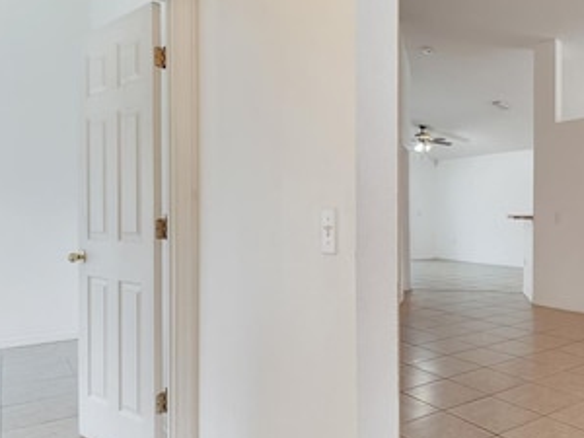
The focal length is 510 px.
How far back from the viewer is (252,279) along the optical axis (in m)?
1.84

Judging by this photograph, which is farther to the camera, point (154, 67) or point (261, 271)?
point (154, 67)

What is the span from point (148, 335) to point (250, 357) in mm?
768

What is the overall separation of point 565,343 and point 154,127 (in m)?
3.63

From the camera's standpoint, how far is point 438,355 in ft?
12.9

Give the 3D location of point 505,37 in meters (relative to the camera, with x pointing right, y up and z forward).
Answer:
(2.36, 2.00, 5.19)

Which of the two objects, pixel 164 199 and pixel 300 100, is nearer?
pixel 300 100

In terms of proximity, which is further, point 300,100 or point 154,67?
point 154,67

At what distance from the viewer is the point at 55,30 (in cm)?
506

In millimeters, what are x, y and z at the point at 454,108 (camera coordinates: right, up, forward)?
(2798, 1891, 8213)

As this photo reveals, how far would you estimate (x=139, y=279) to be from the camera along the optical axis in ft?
8.28

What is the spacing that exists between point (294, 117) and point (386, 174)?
0.41 metres

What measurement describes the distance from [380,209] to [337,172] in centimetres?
15

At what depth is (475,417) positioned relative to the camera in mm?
2697

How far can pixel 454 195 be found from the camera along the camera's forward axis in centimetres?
1193

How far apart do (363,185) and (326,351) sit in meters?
0.46

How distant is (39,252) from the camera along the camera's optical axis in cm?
505

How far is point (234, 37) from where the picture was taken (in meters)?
1.99

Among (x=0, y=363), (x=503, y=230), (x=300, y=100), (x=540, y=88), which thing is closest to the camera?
(x=300, y=100)

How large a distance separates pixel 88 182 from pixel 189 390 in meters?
1.25

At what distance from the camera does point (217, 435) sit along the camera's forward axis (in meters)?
2.17

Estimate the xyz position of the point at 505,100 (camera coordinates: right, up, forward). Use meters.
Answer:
(3.41, 1.89, 7.52)

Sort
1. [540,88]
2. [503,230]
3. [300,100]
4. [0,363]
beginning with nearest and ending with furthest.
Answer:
[300,100] → [0,363] → [540,88] → [503,230]
